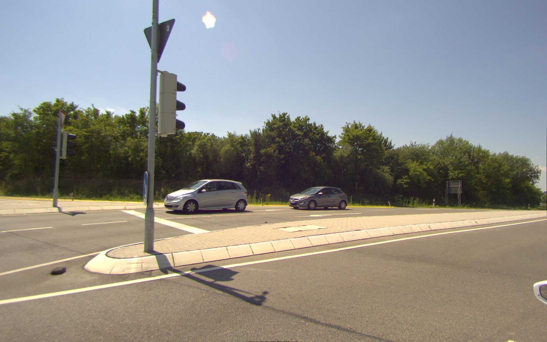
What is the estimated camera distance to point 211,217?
1111cm

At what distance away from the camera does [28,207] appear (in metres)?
11.4

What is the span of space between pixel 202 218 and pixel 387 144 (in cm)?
4126

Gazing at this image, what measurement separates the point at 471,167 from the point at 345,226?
53.6 m

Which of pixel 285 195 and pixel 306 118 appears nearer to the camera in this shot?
pixel 285 195

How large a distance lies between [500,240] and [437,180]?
145 ft

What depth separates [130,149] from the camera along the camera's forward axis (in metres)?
29.0

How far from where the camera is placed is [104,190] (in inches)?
1084

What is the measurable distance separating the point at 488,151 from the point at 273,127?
1886 inches

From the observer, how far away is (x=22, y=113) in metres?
28.5

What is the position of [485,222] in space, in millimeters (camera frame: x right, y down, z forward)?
(8517, 1910, 11386)

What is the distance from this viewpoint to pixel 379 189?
3933 cm

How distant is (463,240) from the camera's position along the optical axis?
23.6ft

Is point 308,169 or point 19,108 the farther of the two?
point 308,169

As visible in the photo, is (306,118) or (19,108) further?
(306,118)

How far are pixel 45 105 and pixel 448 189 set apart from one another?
54.8 metres

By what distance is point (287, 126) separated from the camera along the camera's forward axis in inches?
1459

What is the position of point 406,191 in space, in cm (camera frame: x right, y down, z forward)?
(2075, 274, 4451)

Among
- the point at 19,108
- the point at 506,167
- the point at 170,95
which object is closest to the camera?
the point at 170,95

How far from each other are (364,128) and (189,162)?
75.4 feet

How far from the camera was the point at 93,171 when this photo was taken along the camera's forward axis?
101ft

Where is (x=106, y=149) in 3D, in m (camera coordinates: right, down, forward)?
(-20.00, -2.67, 33.11)

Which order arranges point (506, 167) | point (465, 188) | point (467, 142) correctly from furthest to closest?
point (506, 167) → point (465, 188) → point (467, 142)
